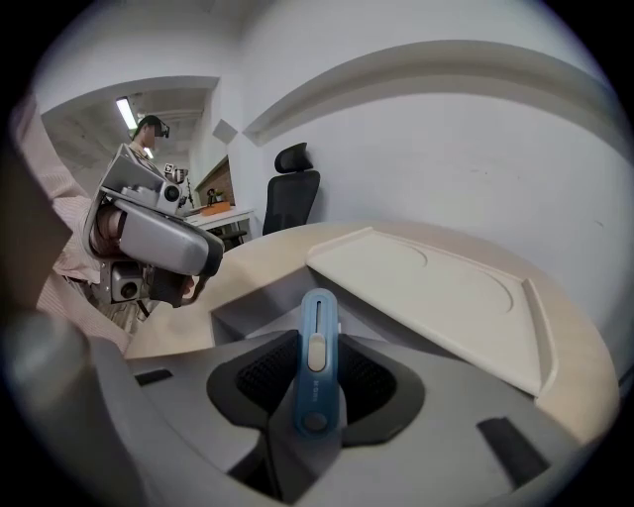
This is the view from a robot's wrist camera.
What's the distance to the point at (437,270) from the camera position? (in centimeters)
14.2 centimeters
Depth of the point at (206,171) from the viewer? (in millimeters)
2334 millimeters
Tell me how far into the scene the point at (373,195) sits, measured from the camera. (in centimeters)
70.5 centimeters
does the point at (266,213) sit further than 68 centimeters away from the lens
yes
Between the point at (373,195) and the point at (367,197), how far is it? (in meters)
0.041 meters
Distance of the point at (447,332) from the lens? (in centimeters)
7.8 centimeters
